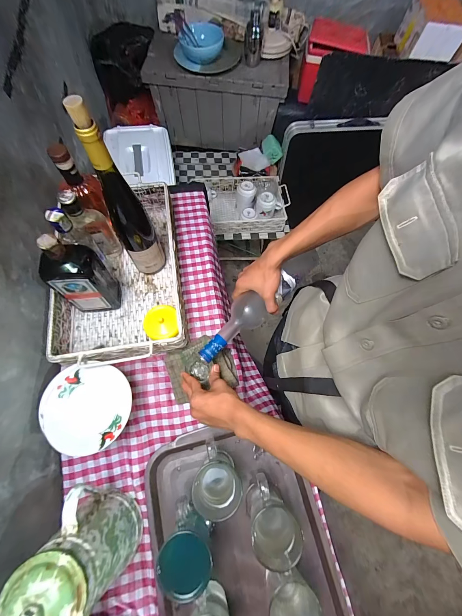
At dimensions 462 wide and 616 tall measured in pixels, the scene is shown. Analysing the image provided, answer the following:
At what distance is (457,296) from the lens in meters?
0.213

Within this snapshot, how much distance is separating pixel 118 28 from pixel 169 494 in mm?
1594

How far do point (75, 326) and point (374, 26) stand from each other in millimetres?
1636

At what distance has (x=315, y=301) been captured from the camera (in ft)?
1.475

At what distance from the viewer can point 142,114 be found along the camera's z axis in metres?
1.201

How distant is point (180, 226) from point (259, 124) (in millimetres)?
851

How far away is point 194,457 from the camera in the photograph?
1.688 feet

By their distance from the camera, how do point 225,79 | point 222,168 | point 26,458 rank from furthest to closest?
point 222,168 → point 225,79 → point 26,458

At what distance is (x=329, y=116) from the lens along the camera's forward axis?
3.562ft

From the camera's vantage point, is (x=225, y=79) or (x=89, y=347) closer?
(x=89, y=347)

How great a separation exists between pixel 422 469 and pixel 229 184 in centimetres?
115.7

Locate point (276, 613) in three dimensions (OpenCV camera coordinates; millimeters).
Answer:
(71, 478, 403)

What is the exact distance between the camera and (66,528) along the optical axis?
0.357 meters

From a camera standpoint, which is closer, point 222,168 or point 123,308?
point 123,308

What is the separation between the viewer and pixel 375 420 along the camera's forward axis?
280 mm

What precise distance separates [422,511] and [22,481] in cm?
54.5

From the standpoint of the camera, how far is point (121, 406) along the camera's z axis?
45.8 centimetres

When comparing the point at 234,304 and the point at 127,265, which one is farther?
the point at 127,265

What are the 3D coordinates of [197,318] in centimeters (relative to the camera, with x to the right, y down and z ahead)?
(-7.7, 2.5, 59.1)

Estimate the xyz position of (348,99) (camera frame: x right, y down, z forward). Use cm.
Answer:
(48.1, -85.1, 105.4)

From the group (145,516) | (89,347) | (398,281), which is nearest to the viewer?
(398,281)

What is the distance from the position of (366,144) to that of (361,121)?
0.092 m

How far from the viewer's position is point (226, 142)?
1.267 m
